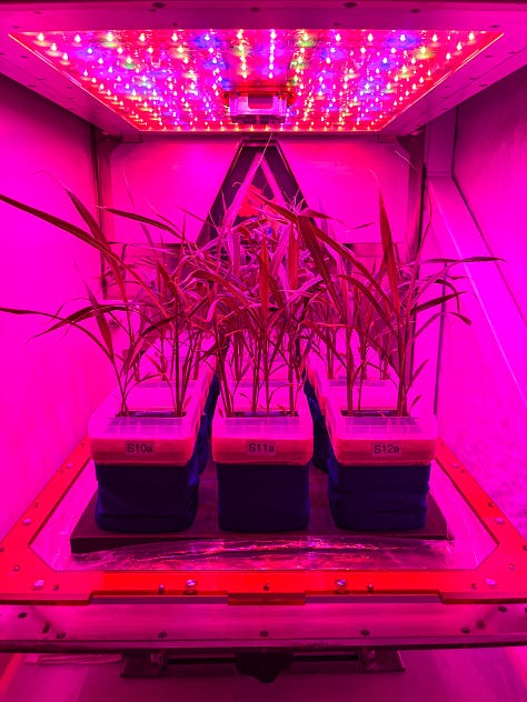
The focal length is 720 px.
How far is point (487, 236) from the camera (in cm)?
121.7
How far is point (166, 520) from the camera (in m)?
0.822
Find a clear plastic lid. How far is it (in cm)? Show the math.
Location: (146, 428)
Edges: (89, 440), (200, 415)
Apparent size = sqrt((200 - 89)^2 + (440 - 415)^2) = 114 px
Physical size: about 12.6 cm
Distance from the camera = focal length * physical size / apparent size = 720 * 12.6 / 114 = 79.6 cm
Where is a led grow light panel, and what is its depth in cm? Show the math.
Location: (256, 66)
Edges: (12, 36), (483, 49)
Apparent size = sqrt((483 - 12)^2 + (49 - 36)^2) = 471 px
Physical size: about 63.5 cm
Distance from the camera = focal length * physical size / apparent size = 720 * 63.5 / 471 = 97.1 cm
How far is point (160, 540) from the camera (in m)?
0.817
